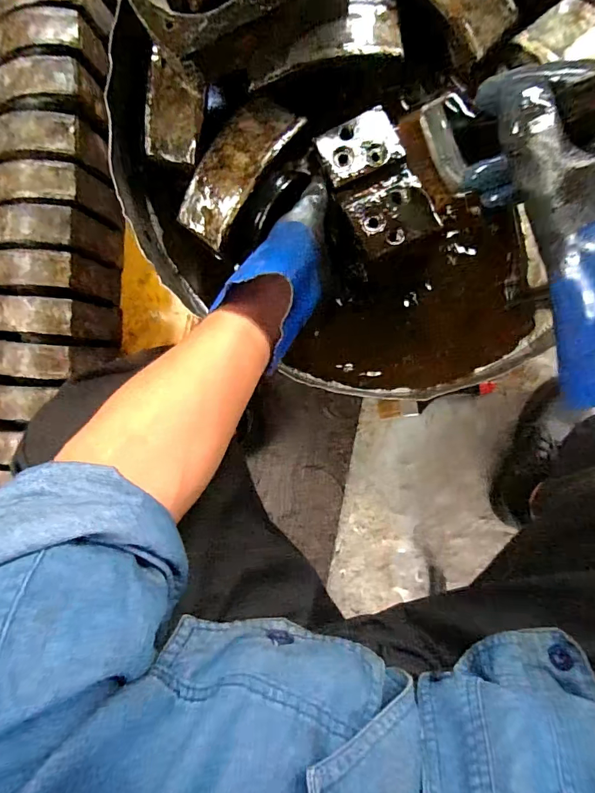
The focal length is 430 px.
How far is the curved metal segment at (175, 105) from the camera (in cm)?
44.7
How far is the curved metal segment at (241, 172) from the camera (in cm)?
44.5
